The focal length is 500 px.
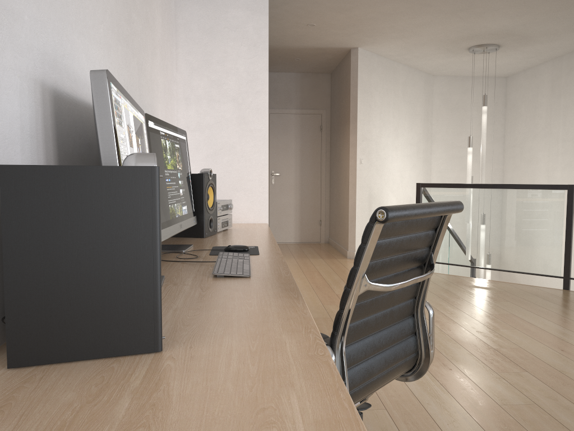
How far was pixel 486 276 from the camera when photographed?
21.1 ft

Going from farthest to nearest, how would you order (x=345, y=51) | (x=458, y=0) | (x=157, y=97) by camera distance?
(x=345, y=51) > (x=458, y=0) > (x=157, y=97)

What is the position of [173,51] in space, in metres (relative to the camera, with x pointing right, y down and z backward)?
(-0.71, -1.02, -3.11)

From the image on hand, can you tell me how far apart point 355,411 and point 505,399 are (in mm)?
2074

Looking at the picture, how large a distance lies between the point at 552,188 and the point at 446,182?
11.1ft

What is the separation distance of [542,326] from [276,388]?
3434mm

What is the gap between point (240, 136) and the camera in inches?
130

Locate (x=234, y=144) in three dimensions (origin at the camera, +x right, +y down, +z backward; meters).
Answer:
(-0.35, -0.47, -3.30)

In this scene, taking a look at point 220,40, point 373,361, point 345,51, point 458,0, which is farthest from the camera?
point 345,51

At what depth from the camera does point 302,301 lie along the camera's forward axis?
1.25 meters

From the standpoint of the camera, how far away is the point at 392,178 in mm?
7141

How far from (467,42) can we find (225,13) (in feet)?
12.8

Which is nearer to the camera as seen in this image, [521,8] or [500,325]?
[500,325]

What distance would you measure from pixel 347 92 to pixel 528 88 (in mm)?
2989

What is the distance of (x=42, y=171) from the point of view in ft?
2.60

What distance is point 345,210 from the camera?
6730mm

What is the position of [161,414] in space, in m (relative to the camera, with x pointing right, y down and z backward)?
(-0.16, 0.26, -0.65)

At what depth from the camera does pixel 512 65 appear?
7244 mm

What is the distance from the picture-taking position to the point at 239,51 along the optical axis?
3258 mm

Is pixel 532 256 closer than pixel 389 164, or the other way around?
pixel 532 256

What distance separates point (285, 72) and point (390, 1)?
332 cm

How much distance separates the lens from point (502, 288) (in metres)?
4.81

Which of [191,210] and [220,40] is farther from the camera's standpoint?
[220,40]
